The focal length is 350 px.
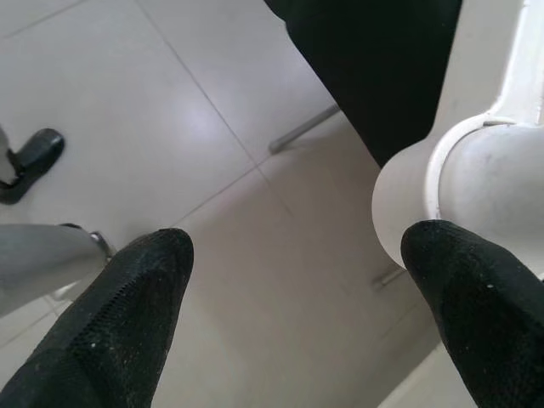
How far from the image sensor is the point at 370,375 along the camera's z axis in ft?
2.774

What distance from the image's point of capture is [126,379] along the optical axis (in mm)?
64

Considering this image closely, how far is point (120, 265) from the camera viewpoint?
7.4 centimetres

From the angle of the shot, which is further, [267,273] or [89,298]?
[267,273]

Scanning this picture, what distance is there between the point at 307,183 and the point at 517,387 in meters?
0.778

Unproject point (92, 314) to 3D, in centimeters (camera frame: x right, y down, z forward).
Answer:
(-3.2, 2.0, 6.1)

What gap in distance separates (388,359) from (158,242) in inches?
35.90

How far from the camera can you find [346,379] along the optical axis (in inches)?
32.95

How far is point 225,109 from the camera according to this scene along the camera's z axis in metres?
0.798

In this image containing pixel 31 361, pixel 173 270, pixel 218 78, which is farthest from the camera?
pixel 218 78

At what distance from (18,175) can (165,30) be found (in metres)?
0.440

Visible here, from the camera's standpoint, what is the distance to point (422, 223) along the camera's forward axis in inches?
3.73

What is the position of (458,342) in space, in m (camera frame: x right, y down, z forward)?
(0.040, 0.031, 0.075)

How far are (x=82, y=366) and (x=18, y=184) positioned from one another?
76.0 cm

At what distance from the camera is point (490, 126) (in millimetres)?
127

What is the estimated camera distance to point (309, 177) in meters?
0.835

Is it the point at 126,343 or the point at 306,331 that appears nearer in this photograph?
the point at 126,343

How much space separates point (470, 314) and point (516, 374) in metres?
0.013

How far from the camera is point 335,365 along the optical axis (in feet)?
2.737

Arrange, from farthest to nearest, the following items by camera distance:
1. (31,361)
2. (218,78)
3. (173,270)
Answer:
(218,78)
(173,270)
(31,361)

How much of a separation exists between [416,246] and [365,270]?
0.800 m

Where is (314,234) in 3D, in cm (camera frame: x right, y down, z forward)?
(9.6, 7.8, 83.4)

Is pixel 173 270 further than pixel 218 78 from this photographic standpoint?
No
